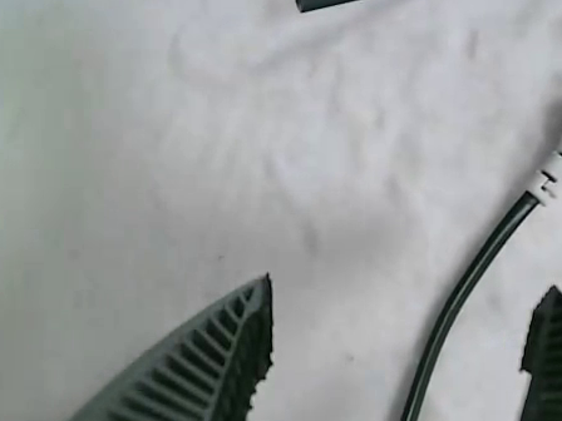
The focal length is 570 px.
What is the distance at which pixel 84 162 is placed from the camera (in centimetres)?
18.7

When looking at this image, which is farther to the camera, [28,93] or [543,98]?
[28,93]

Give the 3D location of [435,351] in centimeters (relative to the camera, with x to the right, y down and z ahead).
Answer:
(4.3, 4.0, 15.9)

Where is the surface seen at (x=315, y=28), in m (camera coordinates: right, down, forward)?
(0.011, -0.059, 0.182)

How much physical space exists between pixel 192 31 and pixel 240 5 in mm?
18

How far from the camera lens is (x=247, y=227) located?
0.175 m

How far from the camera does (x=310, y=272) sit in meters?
0.170

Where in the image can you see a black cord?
(455, 303)

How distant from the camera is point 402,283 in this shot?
16.6 cm

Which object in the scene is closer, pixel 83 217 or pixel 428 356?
pixel 428 356

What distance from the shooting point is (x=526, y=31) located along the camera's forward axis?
17.0 centimetres

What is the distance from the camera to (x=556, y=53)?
6.62 inches

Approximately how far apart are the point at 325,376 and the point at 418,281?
1.52 inches

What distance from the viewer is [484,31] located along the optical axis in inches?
6.79

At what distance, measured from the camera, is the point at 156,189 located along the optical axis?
7.17 inches

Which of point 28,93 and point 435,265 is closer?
point 435,265

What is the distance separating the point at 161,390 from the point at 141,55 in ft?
0.422

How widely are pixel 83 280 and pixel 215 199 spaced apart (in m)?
0.048
